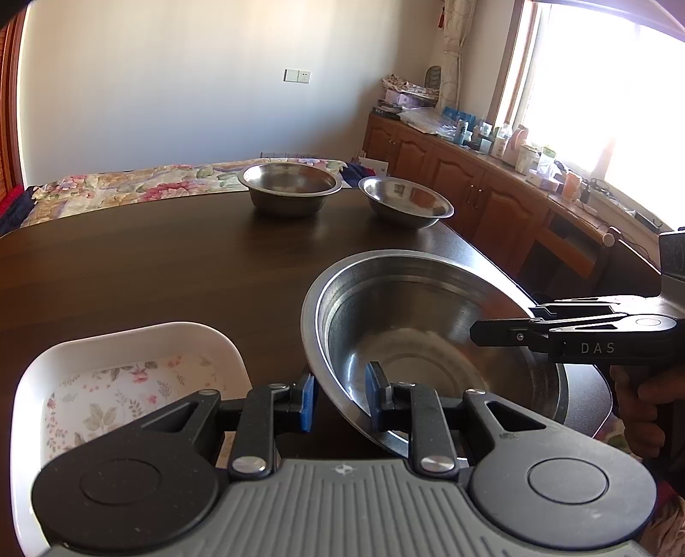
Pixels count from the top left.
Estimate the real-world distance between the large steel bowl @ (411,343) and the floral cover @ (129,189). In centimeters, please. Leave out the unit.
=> 122.5
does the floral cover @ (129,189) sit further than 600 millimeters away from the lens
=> Yes.
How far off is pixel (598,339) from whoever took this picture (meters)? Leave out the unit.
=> 0.131
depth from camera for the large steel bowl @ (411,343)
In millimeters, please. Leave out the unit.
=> 220
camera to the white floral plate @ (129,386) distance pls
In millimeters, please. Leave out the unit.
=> 152
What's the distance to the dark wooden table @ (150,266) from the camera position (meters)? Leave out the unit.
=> 0.263
